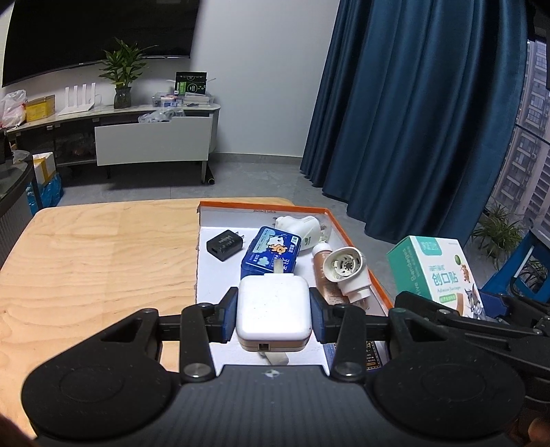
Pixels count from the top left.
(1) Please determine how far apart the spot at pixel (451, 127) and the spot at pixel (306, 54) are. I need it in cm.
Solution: 112cm
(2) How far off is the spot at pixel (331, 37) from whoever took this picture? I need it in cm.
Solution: 137cm
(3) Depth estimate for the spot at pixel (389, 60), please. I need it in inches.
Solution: 40in
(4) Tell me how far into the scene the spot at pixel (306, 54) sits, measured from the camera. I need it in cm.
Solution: 143cm
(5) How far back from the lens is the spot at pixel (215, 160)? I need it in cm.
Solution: 178cm
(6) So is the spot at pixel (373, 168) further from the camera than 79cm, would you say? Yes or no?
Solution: yes
